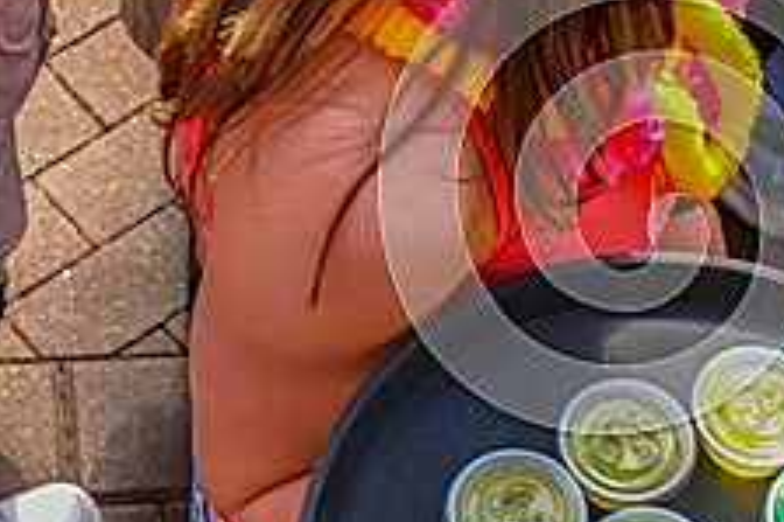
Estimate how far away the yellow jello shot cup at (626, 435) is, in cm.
168.0
